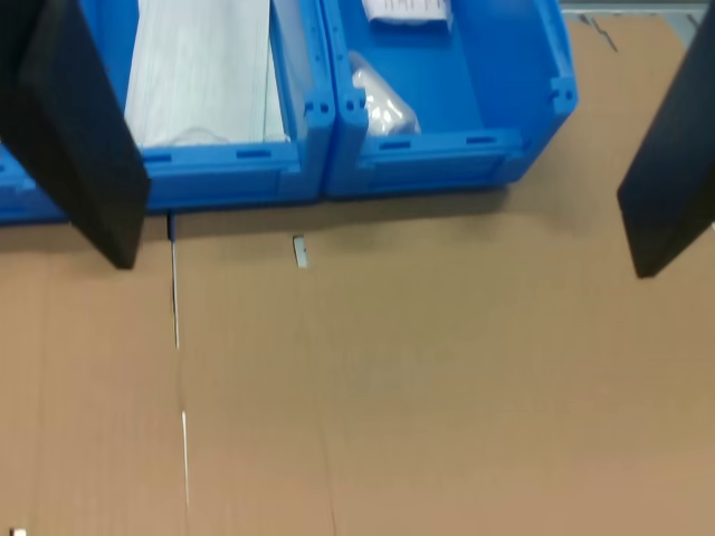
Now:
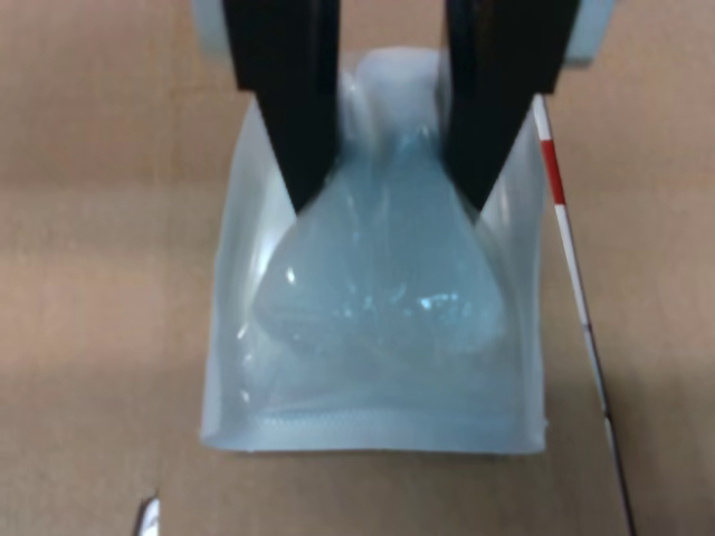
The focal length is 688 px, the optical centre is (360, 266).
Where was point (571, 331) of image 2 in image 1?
out of view
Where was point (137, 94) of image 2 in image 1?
out of view
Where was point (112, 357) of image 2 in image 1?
out of view
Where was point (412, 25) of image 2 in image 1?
out of view
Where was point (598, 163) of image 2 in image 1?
out of view
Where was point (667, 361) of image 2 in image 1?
out of view
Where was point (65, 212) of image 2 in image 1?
out of view
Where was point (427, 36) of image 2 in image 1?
out of view
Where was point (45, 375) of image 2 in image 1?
out of view
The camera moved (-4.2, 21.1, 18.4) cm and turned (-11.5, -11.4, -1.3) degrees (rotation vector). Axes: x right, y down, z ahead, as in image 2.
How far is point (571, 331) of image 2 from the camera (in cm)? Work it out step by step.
Same point in image 1: out of view, so can't triangulate
Depth by eye: about 12.4 cm
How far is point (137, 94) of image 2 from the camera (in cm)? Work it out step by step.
Same point in image 1: out of view, so can't triangulate
Depth by eye: about 14.7 cm
